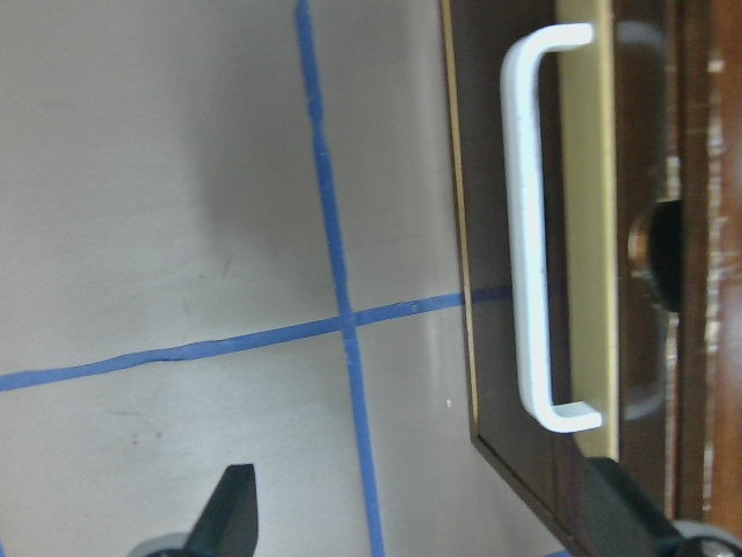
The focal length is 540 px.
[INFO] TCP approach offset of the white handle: 0.058 meters
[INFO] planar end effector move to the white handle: right: 0.044 meters, then up: 0.110 meters
